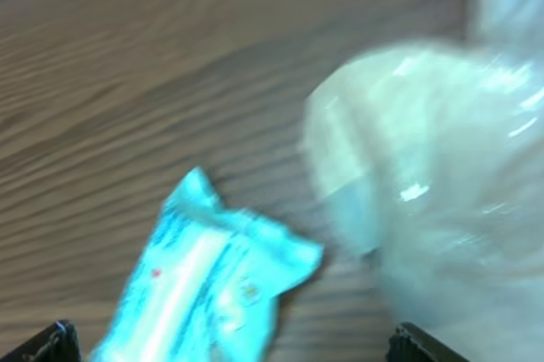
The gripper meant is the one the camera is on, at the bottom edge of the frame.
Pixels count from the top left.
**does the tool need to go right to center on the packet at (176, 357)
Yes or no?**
No

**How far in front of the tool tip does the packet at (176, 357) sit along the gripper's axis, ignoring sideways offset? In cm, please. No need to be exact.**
Roughly 8 cm ahead of the tips.

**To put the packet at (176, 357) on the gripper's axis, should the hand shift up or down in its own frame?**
The gripper should go down.

